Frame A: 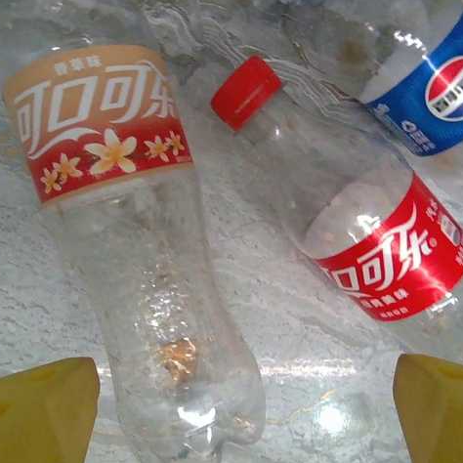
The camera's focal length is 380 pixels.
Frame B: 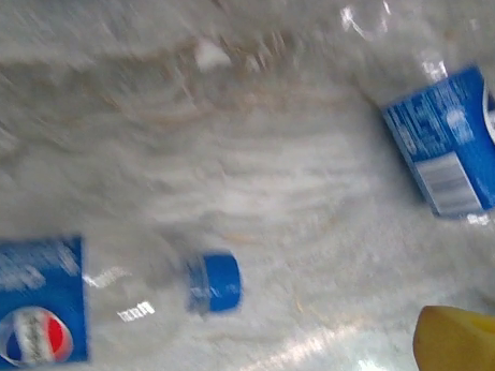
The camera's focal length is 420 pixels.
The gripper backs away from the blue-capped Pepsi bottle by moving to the right.
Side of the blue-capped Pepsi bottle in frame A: right.
